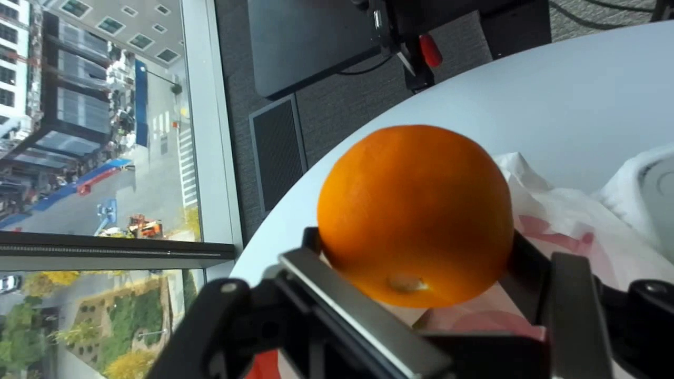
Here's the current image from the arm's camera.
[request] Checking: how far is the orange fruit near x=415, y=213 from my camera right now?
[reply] 12.2 centimetres.
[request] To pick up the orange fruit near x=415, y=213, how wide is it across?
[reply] 6.7 centimetres.
